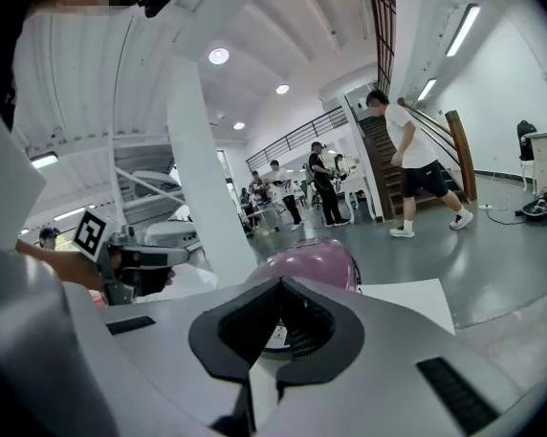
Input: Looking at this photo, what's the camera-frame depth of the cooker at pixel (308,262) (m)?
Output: 0.31 meters or so.
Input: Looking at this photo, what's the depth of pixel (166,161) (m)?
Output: 1.20 meters or so.
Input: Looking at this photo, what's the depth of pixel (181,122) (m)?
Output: 0.78 meters or so.
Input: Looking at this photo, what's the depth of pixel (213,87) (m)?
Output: 4.17 meters or so.
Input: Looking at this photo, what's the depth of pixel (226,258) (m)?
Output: 0.93 meters or so.
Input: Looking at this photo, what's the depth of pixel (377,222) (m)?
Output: 1.94 meters or so.
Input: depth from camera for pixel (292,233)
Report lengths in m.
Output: Depth: 3.18 meters.
